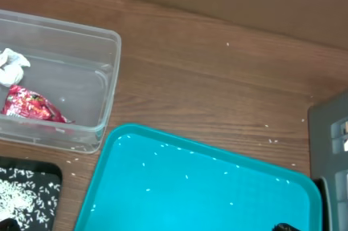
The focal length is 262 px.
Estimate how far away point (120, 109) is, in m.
0.507
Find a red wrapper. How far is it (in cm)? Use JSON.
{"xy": [32, 105], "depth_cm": 46.1}
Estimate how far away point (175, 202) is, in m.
0.454
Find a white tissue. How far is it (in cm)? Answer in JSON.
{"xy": [4, 64], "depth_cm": 47.0}
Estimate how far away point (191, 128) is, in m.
0.512
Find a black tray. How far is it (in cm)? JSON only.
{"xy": [38, 173], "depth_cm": 44.2}
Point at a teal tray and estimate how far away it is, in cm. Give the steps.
Location: (210, 206)
Endpoints: (83, 204), (321, 204)
Size in the image = 321 − 83 = 238 px
Physical size ≈ 42.5 cm
Depth = focal length × physical size ÷ size in the image = 262 × 42.5 ÷ 238 = 46.8 cm
